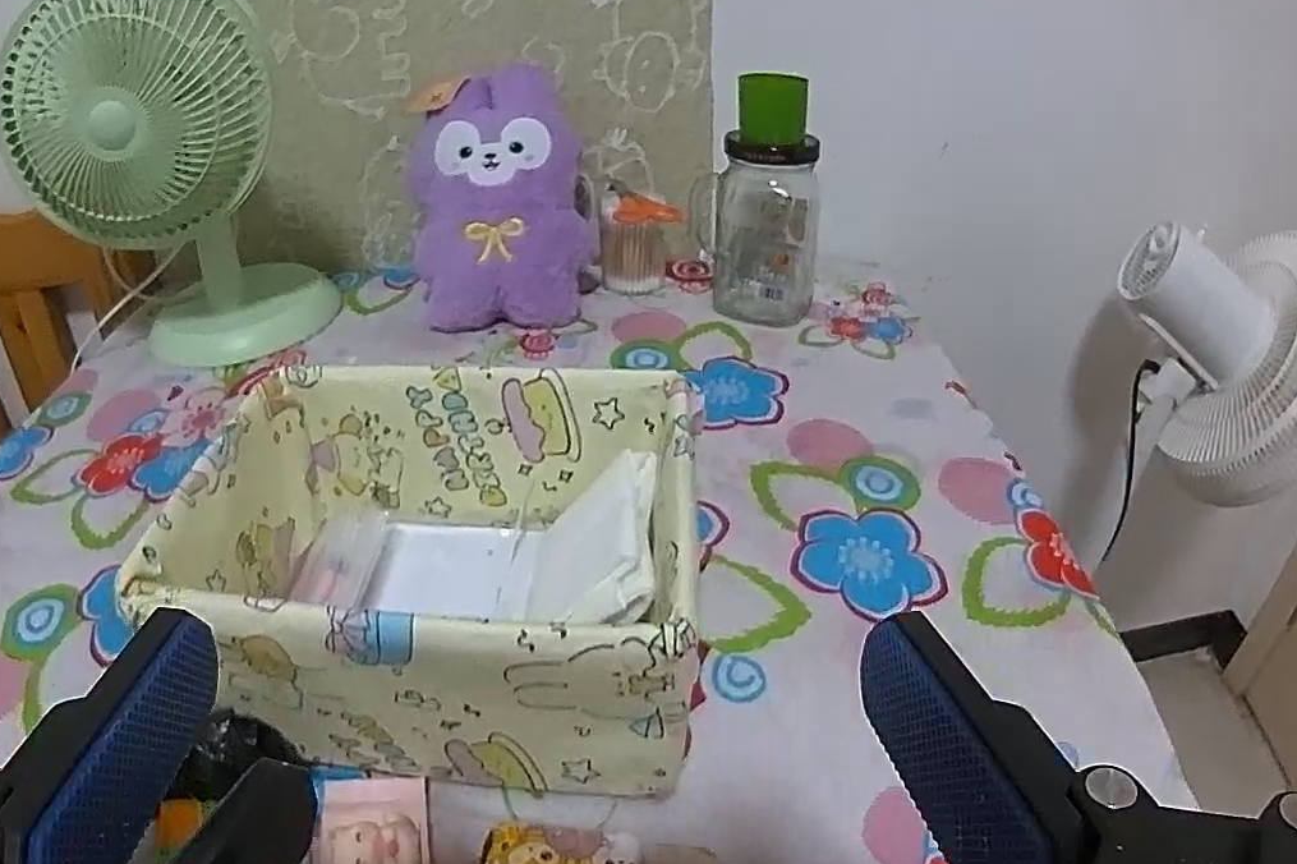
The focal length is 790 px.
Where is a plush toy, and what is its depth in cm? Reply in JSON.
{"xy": [504, 242], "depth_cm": 58.6}
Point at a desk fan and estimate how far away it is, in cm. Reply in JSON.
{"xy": [134, 81], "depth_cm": 43.8}
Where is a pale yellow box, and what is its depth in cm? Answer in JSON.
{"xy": [496, 703], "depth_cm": 24.0}
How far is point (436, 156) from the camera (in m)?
0.608
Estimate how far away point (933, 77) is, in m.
0.616
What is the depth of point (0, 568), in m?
0.391
